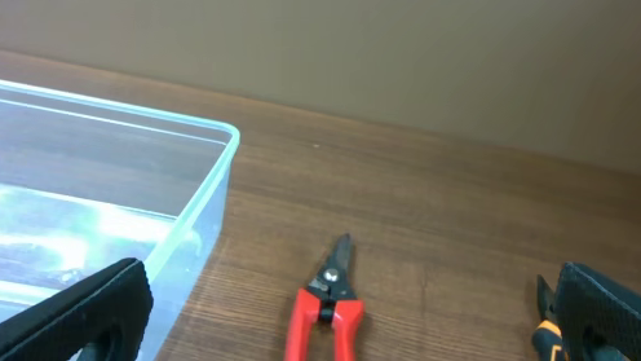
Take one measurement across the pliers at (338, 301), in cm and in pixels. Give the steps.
True size ≈ 4.8 cm
Endpoints: (297, 294), (362, 306)
Size in pixels = √((362 - 297)² + (306 - 294)²) = 66 px
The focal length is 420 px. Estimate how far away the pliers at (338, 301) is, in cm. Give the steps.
Depth = focal length × true size / size in pixels = 420 × 4.8 / 66 = 30.5 cm
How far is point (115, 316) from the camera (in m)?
0.082
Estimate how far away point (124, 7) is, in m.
0.594
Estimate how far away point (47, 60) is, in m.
0.625
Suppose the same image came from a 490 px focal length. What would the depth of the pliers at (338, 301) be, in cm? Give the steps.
Depth = focal length × true size / size in pixels = 490 × 4.8 / 66 = 35.6 cm
